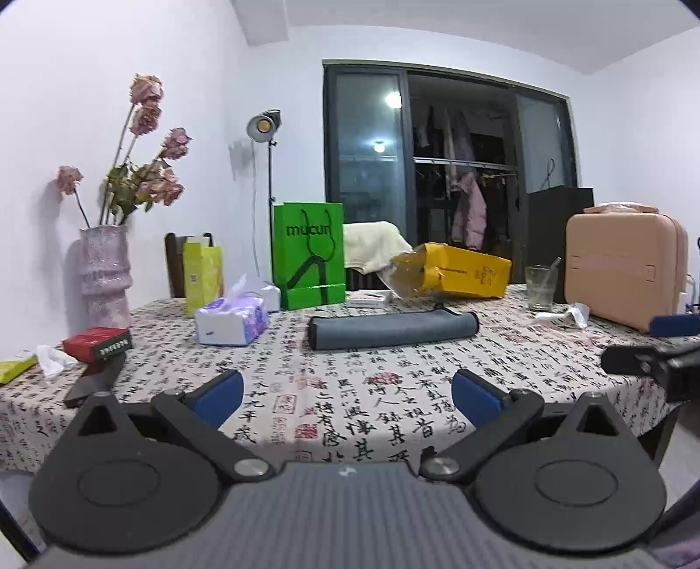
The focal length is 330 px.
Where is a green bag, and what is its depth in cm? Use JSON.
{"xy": [307, 245], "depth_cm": 82.8}
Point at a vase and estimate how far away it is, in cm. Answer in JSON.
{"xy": [105, 277], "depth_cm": 56.6}
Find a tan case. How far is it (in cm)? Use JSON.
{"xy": [625, 261], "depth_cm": 47.8}
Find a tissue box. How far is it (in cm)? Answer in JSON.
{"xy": [227, 321], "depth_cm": 52.7}
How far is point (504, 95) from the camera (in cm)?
253.8
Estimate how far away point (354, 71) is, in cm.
221.8
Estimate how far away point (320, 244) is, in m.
0.842
